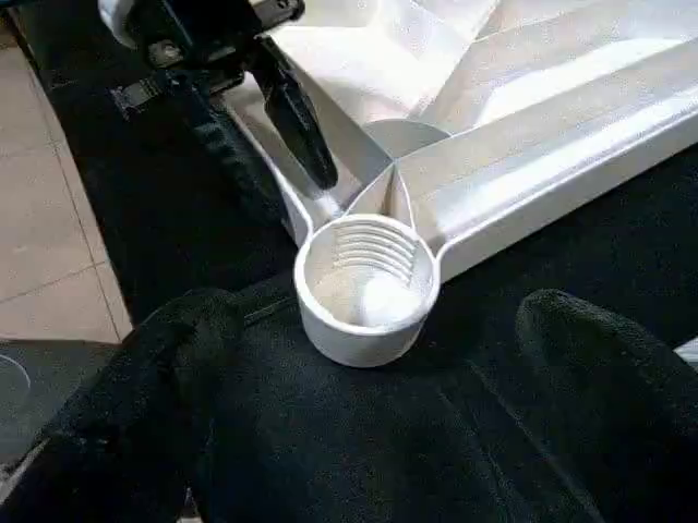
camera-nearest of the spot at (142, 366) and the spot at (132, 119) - The spot at (142, 366).
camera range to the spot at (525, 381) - 7.3 in.
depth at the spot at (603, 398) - 2.8 in.
